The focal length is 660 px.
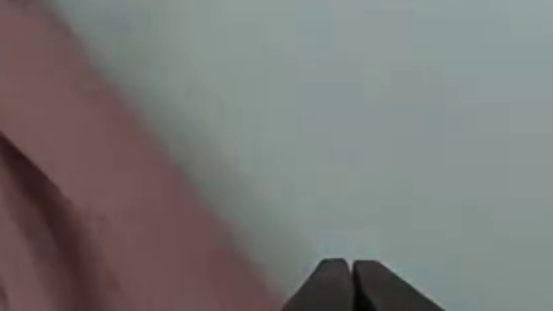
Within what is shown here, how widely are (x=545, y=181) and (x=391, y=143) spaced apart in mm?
50

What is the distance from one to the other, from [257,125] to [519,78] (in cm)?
9.1

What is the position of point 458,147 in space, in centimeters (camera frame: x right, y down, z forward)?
(6.0, -0.3, 21.5)

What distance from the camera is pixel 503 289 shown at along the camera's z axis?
0.193 m

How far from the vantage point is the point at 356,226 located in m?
0.213

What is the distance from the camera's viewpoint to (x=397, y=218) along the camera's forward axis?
0.210m

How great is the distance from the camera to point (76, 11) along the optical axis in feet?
0.882

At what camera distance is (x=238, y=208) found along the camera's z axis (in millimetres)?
223

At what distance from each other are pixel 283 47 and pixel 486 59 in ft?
0.238

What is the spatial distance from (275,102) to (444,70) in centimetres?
6.0

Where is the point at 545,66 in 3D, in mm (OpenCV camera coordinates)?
(90, -30, 220)

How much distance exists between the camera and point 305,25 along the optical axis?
247 mm

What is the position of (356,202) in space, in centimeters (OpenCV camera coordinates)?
(2.6, 1.5, 21.6)

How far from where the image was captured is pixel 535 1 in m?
0.231

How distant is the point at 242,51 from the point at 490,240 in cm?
11.2

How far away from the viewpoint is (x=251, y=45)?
24.8cm

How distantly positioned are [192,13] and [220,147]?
60 mm

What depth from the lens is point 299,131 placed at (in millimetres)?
230
